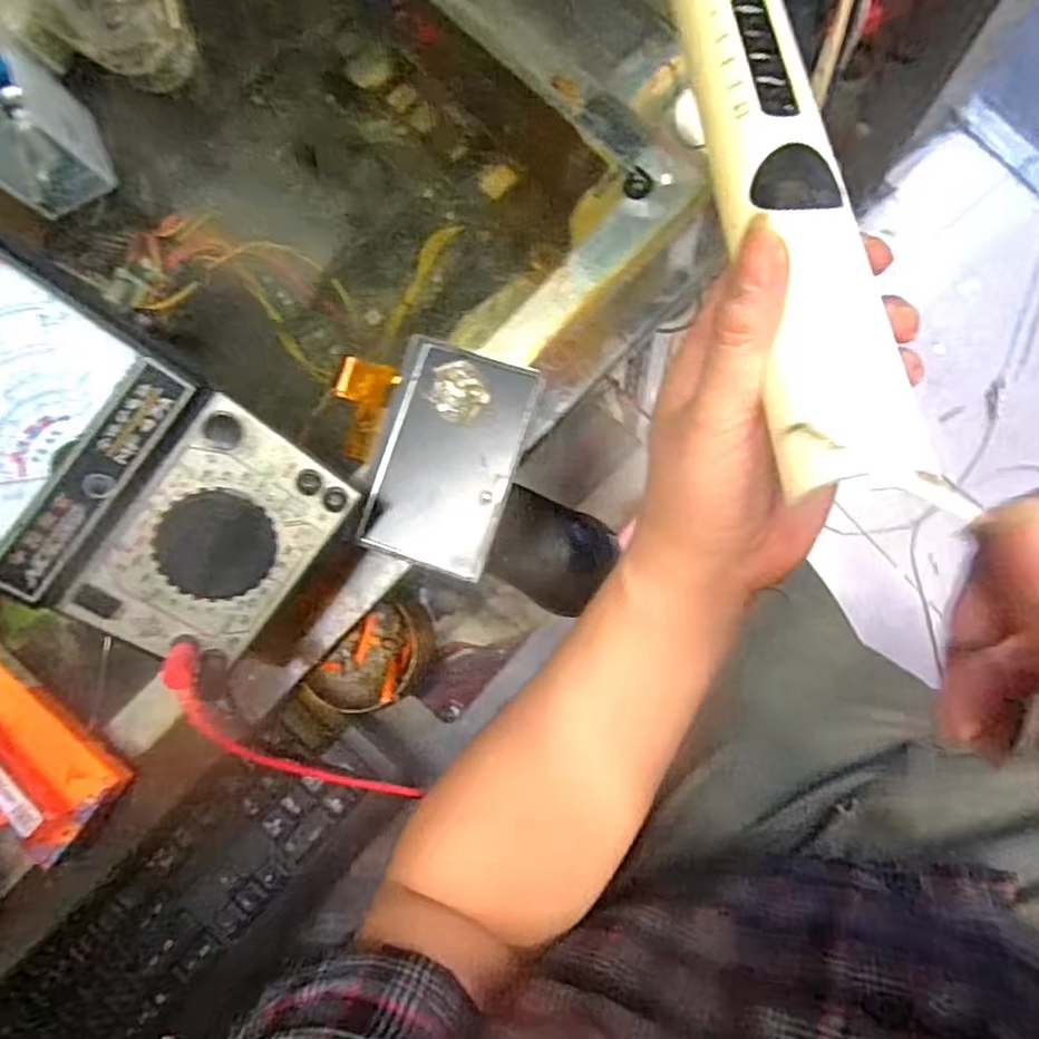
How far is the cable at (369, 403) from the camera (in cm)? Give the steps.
Edges: (387, 364), (349, 459)
True span ≈ 5.0 cm
Span in the image = √((387 - 349)² + (459 - 364)²) = 102 px
Focal length ≈ 690 px
Distance = focal length × true span / span in the image = 690 × 5.0 / 102 = 33.8 cm
